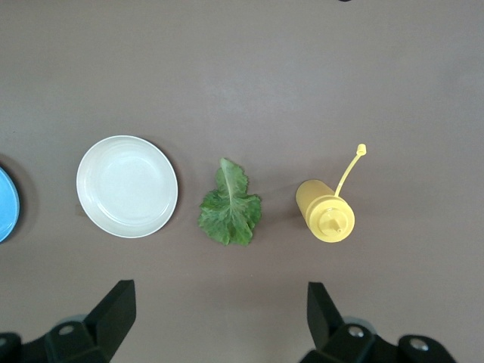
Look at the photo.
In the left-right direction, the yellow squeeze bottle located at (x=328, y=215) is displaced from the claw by 0.13 metres to the right.
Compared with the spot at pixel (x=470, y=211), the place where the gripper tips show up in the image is lower.
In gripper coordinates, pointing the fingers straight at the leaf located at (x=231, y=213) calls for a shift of 0.01 metres to the left and 0.04 metres down.
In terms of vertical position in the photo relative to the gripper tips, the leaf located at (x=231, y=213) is further up.
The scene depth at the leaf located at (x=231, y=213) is 0.55 metres.
